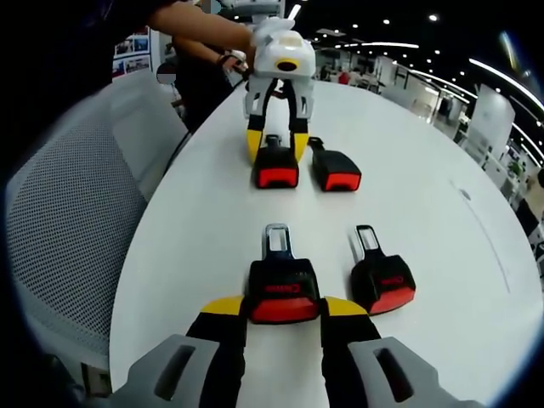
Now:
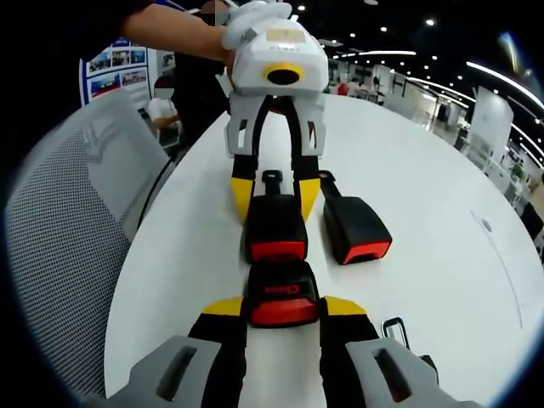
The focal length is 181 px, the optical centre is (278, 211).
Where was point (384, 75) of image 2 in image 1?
[386, 66]
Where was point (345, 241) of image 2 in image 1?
[326, 173]
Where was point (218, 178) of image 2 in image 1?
[230, 141]
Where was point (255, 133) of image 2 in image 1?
[265, 102]
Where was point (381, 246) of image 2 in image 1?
[353, 177]
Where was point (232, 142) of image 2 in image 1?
[248, 106]
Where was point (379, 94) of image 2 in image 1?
[380, 85]
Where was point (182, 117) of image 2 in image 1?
[185, 102]
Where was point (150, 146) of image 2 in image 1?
[171, 118]
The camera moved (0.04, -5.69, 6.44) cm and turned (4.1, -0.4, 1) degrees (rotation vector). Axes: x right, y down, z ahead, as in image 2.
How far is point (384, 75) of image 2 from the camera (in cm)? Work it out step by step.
In image 1: (386, 66)
Lens distortion: too large to triangulate
Estimated depth: about 366.8 cm
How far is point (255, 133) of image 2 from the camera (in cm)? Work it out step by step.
In image 1: (265, 102)
Lens distortion: too large to triangulate
Estimated depth: about 16.1 cm
